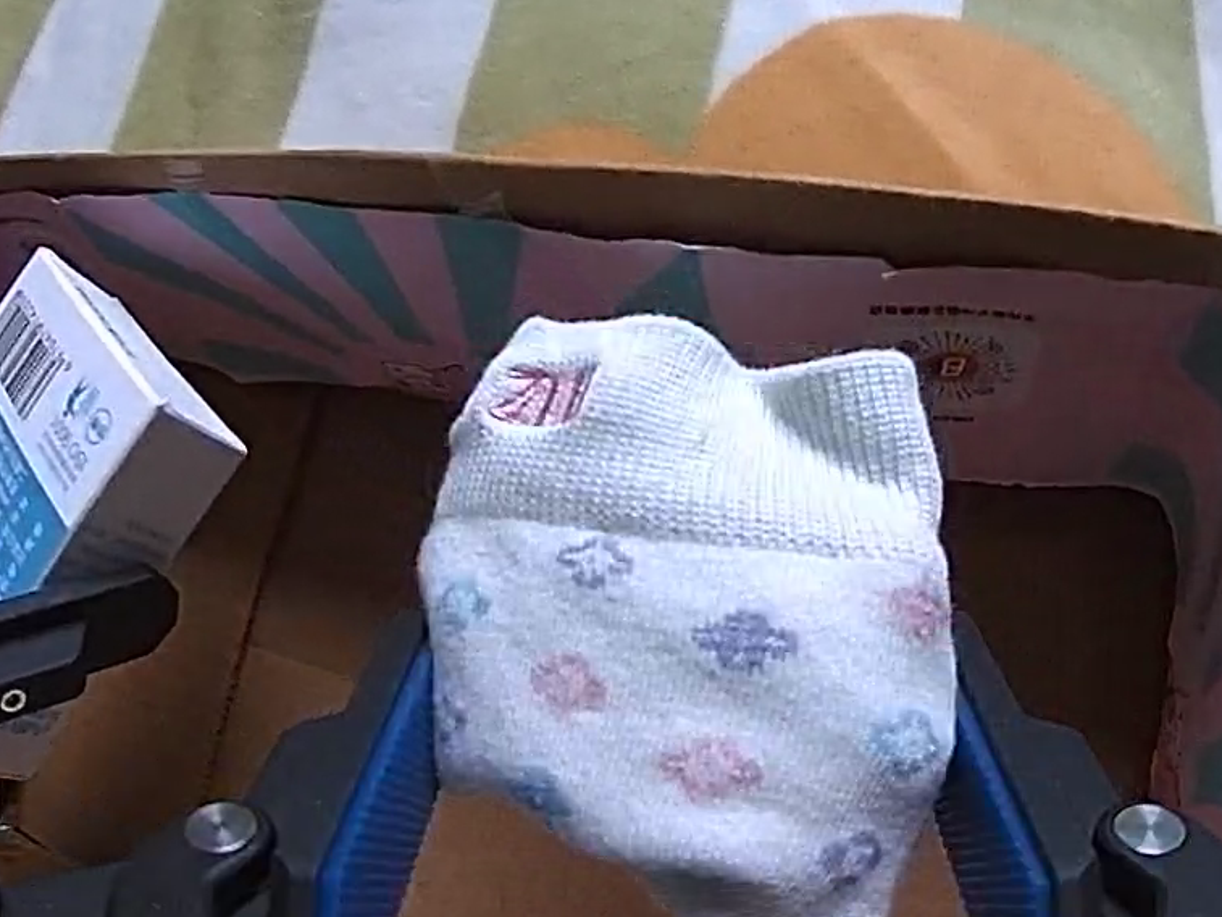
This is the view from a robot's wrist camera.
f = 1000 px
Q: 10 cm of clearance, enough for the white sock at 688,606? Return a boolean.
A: true
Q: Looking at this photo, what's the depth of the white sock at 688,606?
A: 10 cm
